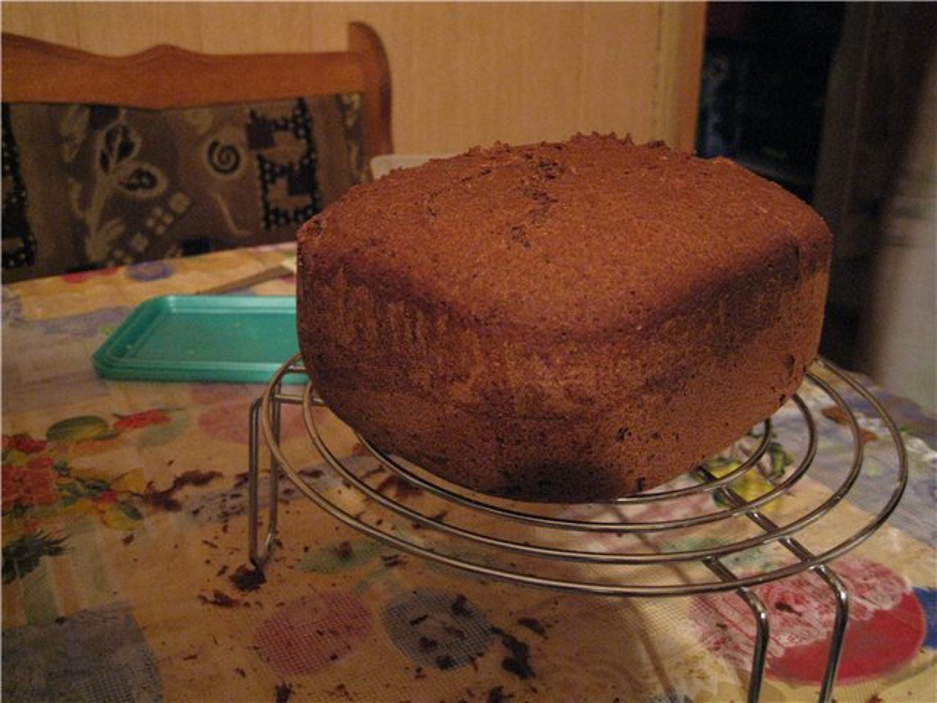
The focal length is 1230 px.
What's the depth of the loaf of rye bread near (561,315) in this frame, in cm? Approx. 36.7 cm.
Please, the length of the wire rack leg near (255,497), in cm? Approx. 6.3 cm.
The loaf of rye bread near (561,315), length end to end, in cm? Approx. 16.8 cm.
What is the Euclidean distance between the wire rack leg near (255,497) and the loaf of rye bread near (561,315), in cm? Approx. 15.9 cm.
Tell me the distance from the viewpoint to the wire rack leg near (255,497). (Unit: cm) Approx. 46.3 cm.
